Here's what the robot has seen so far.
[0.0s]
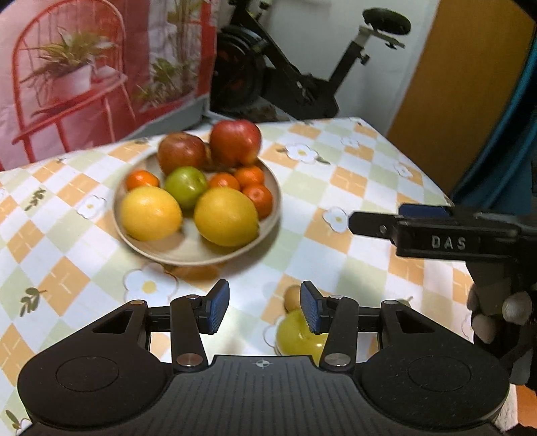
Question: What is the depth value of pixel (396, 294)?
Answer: 24.8 cm

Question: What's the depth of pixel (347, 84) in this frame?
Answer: 115.8 cm

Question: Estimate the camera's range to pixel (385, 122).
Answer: 119.5 cm

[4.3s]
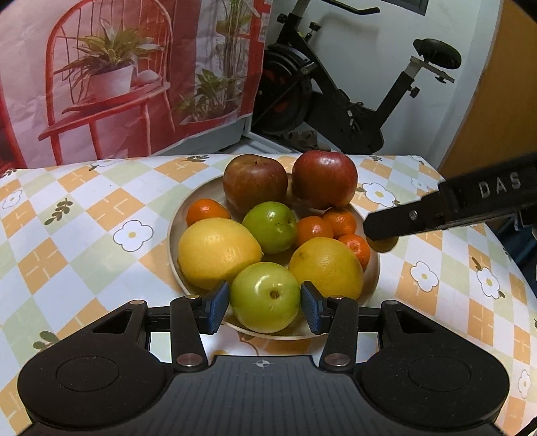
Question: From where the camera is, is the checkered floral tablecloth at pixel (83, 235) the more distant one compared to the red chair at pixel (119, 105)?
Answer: nope

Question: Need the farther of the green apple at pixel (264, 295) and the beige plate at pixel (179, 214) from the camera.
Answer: the beige plate

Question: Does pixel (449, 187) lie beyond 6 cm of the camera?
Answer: yep

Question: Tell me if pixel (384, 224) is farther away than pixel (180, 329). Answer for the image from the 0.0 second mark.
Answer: yep

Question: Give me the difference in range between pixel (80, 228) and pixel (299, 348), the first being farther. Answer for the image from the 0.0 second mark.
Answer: 7.5 cm

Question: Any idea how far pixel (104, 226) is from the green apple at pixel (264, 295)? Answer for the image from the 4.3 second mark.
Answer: 19.7 cm

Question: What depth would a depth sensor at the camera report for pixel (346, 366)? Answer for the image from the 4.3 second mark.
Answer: 5.7 cm

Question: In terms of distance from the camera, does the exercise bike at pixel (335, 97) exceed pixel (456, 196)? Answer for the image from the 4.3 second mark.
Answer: yep

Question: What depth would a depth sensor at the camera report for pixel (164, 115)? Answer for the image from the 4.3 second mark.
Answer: 76.0 cm

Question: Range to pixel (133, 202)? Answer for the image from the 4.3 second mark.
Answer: 26.1 cm

